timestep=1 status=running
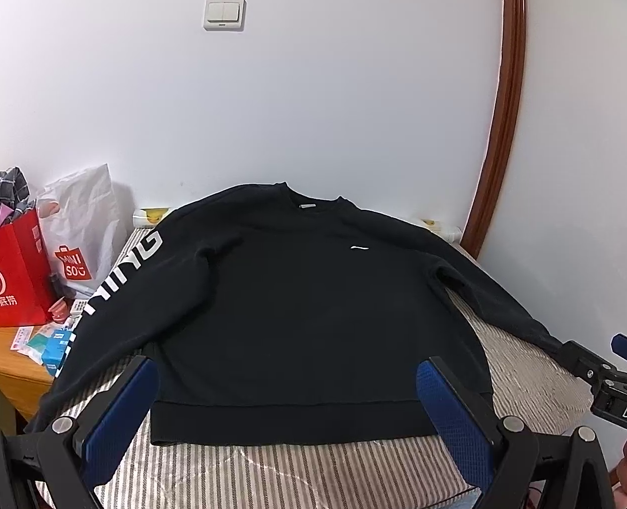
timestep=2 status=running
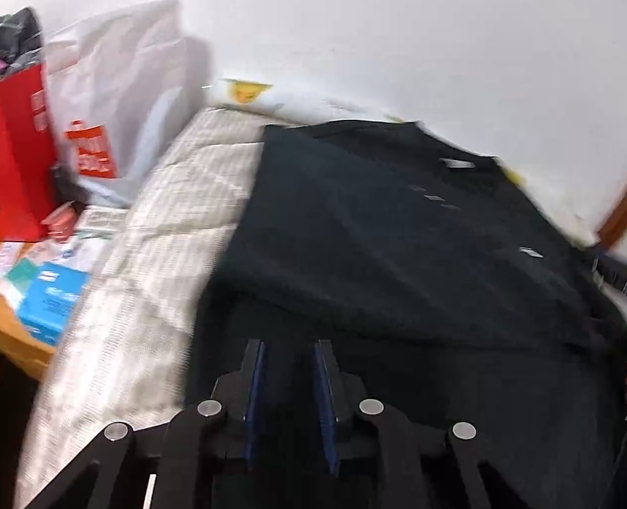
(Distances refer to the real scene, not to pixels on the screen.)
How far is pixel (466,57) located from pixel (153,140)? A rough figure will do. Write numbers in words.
Four hundred eighty-eight millimetres

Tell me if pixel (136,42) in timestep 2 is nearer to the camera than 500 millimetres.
Yes

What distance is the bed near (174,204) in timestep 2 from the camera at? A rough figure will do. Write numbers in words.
Two hundred forty-one millimetres

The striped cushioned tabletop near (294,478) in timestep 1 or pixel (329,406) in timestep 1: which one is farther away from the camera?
Pixel (329,406) in timestep 1

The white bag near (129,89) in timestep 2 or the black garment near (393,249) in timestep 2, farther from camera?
The white bag

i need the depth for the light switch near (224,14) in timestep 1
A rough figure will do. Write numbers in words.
Four hundred ninety-seven millimetres

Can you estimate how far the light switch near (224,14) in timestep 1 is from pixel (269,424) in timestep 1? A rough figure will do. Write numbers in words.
Seven hundred fifty-four millimetres

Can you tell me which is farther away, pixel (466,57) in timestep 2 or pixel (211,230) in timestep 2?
Pixel (466,57) in timestep 2

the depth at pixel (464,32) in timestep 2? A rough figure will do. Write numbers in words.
Three hundred thirty-seven millimetres

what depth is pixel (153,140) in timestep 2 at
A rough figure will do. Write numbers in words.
Three hundred sixty-three millimetres

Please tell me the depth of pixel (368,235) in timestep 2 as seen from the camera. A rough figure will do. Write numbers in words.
Two hundred forty-two millimetres

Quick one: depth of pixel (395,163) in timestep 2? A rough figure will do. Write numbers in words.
Three hundred eighty-two millimetres

